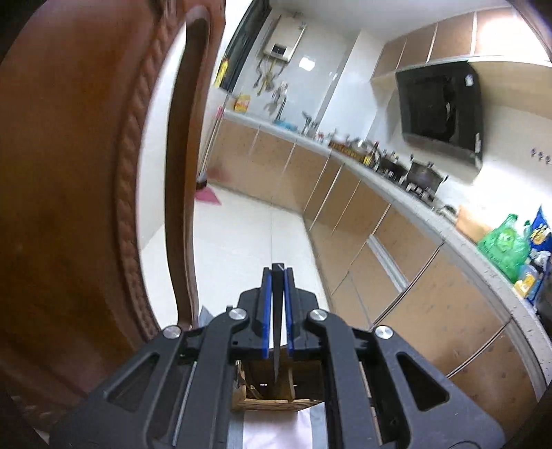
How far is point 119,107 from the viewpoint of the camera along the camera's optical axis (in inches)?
3.43

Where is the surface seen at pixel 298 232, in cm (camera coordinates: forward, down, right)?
(193.1, 12.5, 19.9)

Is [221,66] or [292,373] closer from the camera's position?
[292,373]

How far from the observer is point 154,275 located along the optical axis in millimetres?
929

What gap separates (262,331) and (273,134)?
6.643 ft

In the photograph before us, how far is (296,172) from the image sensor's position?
207.8 centimetres

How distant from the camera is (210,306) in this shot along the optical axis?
36.33 inches

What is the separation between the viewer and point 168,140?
0.19 m

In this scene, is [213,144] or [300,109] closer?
[213,144]

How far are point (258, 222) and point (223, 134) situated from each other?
926mm

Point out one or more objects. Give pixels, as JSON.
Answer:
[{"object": "long dark utensil", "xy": [276, 331]}]

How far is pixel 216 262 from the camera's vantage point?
3.954 ft

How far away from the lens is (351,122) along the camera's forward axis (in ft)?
6.59

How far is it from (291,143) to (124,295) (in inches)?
78.64

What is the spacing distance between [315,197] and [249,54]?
6.007 feet

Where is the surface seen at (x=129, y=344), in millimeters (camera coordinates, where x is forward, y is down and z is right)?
(126, 109, -128)

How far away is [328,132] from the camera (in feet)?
6.79

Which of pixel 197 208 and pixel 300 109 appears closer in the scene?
pixel 197 208
